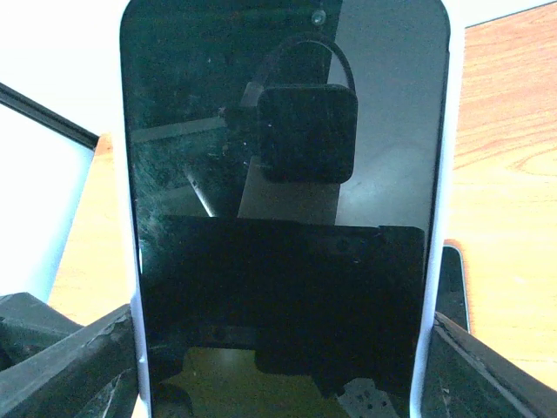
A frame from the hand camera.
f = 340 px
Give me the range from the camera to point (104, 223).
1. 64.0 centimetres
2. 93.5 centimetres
1.
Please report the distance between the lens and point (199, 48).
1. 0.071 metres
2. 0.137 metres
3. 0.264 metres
1.
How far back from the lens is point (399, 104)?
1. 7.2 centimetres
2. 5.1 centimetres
1.
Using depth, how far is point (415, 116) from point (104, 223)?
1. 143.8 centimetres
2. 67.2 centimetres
2.
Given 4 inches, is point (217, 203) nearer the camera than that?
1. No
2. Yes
2.
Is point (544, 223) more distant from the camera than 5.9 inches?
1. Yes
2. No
1.
